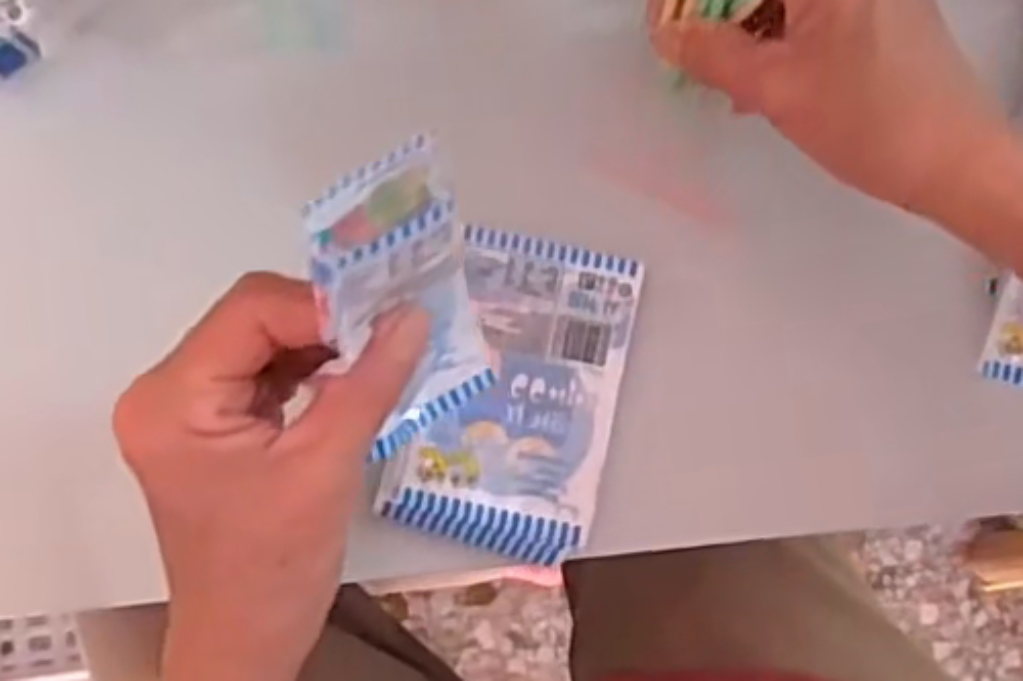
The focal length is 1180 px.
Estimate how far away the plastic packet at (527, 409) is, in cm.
41.6
